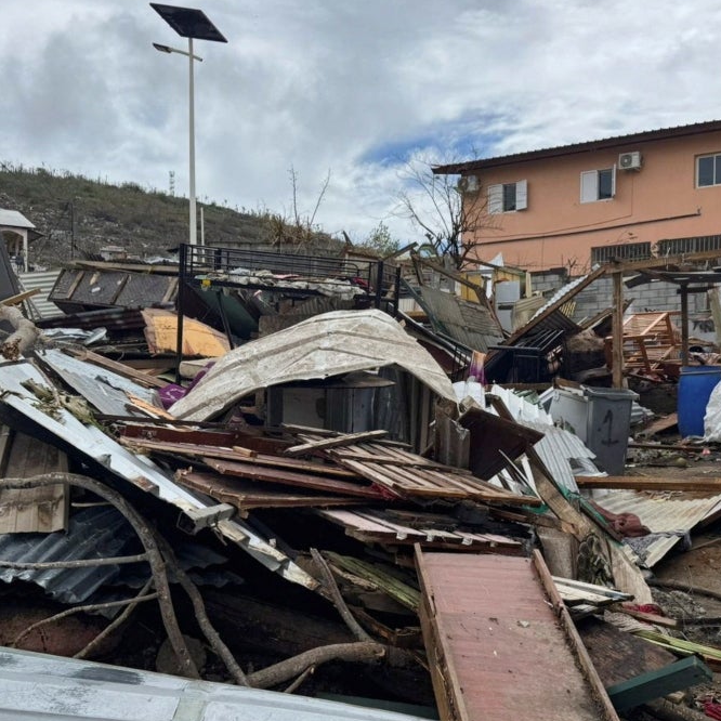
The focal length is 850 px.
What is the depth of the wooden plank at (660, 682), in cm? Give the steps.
Opposite edges: (612, 703), (707, 666)
Real size ≈ 38.1 cm
Size in the image = √((707 - 612)² + (703 - 666)²) = 102 px
Depth = focal length · real size / size in the image = 850 · 38.1 / 102 = 317.5 cm
